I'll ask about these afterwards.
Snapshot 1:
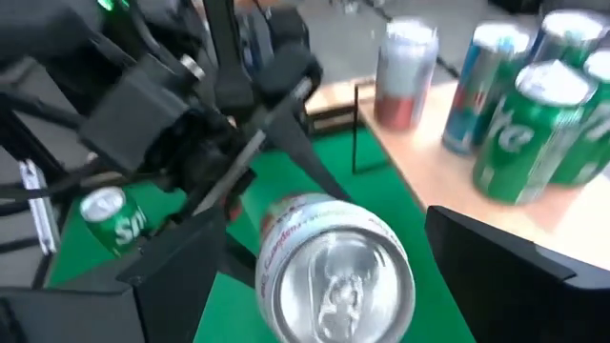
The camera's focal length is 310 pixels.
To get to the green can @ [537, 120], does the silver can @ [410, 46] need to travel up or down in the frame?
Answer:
down
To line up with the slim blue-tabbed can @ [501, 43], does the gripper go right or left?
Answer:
right
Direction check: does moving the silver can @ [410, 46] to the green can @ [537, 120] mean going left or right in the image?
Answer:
right
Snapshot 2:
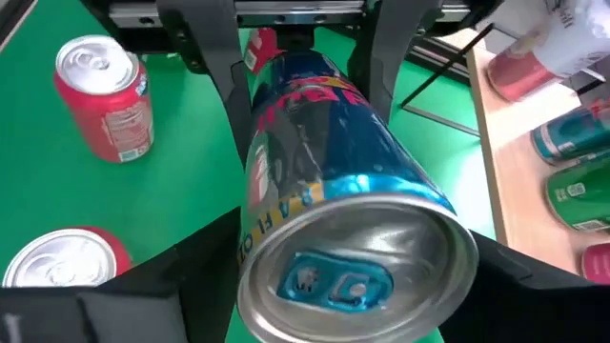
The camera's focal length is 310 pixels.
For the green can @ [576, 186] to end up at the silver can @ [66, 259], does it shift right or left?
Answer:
left
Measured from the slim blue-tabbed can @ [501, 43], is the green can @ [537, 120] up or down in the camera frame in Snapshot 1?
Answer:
down
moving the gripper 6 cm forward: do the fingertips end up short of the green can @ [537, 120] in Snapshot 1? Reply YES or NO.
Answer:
YES
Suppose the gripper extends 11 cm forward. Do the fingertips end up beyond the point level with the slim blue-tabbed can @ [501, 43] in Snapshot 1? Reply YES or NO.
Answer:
NO
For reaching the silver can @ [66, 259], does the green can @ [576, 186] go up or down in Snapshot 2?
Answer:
down
